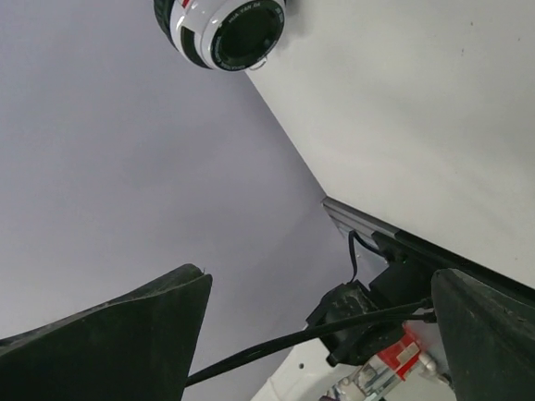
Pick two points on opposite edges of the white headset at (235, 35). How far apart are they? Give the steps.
Real span ≈ 8.7 cm
Opposite edges: (167, 35), (280, 35)
Apparent span = 280 - 167 = 113 px
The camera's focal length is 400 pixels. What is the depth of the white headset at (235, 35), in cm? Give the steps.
Distance = focal length * real span / apparent span = 400 * 8.7 / 113 = 30.8 cm
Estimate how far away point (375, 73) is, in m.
0.290
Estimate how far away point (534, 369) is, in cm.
7.7
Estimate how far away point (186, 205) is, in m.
0.653
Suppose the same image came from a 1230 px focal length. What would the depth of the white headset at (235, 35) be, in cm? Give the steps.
Distance = focal length * real span / apparent span = 1230 * 8.7 / 113 = 94.7 cm
